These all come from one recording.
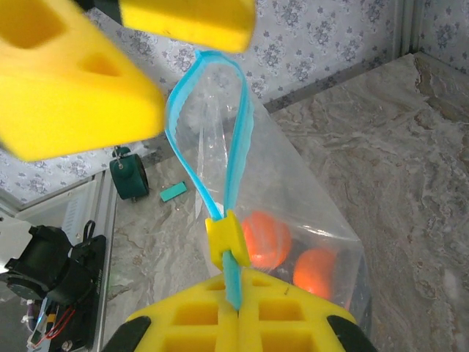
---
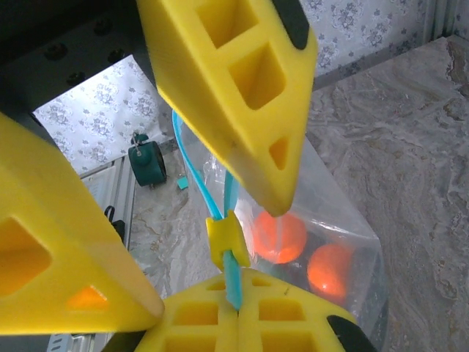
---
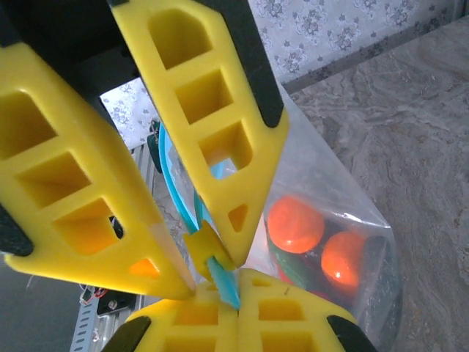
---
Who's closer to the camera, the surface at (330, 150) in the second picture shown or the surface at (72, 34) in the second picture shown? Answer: the surface at (72, 34) in the second picture shown
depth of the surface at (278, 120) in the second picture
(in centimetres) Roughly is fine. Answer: roughly 6 cm
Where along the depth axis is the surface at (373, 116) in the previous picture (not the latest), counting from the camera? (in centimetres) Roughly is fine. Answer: roughly 50 cm
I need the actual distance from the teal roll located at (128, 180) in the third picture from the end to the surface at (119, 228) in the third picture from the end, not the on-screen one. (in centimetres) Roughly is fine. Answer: roughly 10 cm
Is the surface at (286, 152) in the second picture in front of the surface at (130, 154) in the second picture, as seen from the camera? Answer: yes
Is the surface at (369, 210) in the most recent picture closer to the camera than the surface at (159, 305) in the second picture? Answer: no
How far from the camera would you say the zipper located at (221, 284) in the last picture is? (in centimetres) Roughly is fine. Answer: roughly 7 cm
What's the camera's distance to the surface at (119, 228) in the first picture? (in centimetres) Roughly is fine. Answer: roughly 55 cm
